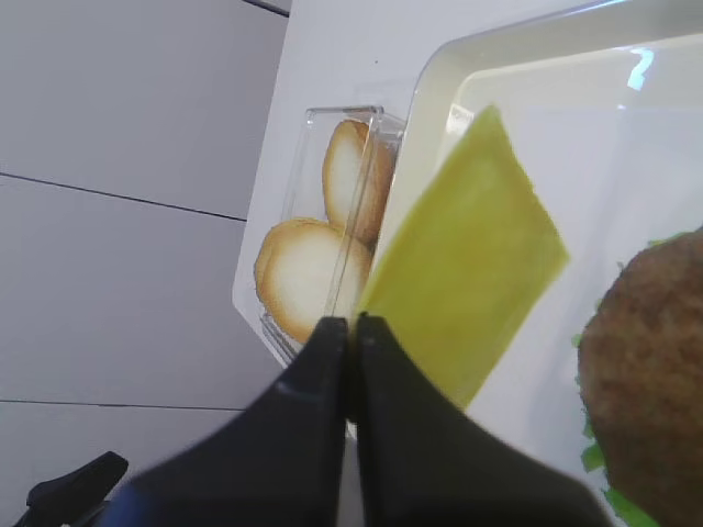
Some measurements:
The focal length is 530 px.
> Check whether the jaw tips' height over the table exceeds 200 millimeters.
no
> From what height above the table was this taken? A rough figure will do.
approximately 200 millimeters
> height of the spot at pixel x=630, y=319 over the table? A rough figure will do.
approximately 48 millimeters
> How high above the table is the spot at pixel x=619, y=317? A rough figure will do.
approximately 49 millimeters
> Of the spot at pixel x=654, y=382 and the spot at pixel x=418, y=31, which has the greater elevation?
the spot at pixel x=654, y=382
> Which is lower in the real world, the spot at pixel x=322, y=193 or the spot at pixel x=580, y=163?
the spot at pixel x=580, y=163
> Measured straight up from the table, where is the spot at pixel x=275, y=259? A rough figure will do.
approximately 70 millimeters
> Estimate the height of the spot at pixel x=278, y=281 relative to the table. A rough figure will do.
approximately 66 millimeters
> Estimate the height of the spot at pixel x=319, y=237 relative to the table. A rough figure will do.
approximately 50 millimeters
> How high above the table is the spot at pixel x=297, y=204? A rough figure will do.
approximately 37 millimeters
